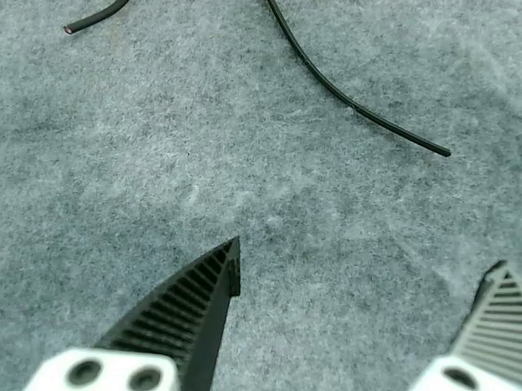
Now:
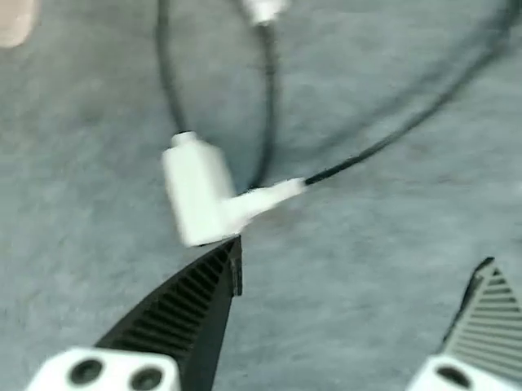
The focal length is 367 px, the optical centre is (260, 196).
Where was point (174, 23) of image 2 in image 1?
out of view
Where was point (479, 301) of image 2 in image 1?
on the gripper
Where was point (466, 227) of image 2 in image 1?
[62, 161]
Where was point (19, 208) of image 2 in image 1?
out of view
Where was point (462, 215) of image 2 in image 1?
[59, 152]
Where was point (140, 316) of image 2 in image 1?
on the gripper
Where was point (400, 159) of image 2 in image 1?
[15, 113]
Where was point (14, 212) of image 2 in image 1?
out of view
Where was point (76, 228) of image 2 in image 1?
out of view
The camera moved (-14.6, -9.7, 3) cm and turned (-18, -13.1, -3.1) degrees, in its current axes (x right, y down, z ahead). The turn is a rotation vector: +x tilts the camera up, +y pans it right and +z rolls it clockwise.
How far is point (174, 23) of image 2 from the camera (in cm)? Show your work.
In image 1: out of view, so can't triangulate
Estimated depth ≈ 19.9 cm
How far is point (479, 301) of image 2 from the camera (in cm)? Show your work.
In image 1: it moves with the camera, so can't triangulate
Estimated depth ≈ 9.2 cm
